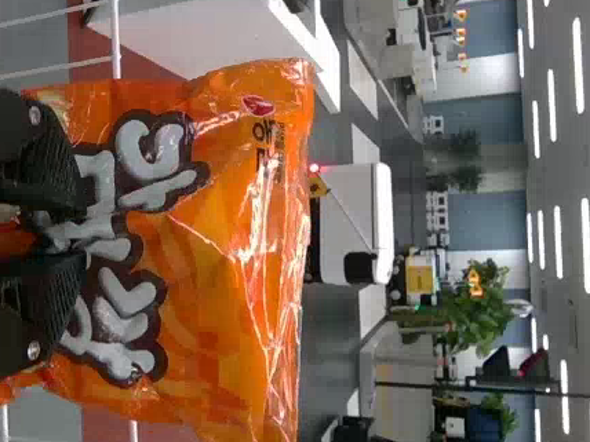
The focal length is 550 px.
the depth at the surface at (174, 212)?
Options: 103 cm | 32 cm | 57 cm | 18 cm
18 cm
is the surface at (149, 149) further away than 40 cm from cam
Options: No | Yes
No
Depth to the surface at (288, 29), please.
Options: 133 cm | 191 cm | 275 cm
191 cm
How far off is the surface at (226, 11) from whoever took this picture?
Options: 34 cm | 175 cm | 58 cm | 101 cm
175 cm
